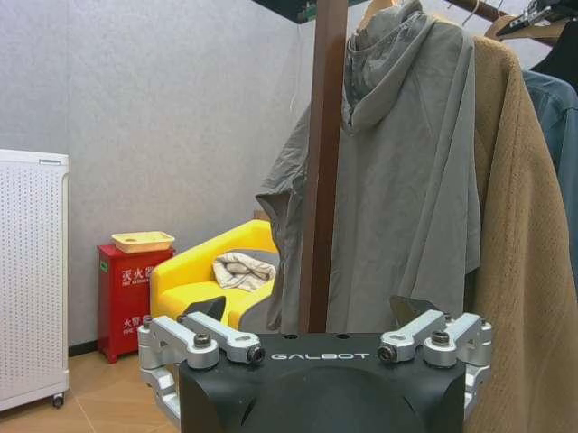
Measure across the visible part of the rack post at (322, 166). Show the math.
Actual span: about 4.4 cm
Edges: (308, 165), (336, 167)
Span in pixels = sqrt((336 - 308)^2 + (167 - 165)^2) = 28 px
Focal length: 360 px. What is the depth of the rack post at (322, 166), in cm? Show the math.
Distance = focal length * actual span / span in pixels = 360 * 4.4 / 28 = 56.6 cm
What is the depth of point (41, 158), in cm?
136.0
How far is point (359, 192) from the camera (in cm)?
57.4
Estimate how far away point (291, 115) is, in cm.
280.0
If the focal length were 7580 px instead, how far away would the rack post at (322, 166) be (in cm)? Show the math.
Distance = focal length * actual span / span in pixels = 7580 * 4.4 / 28 = 1191.1 cm
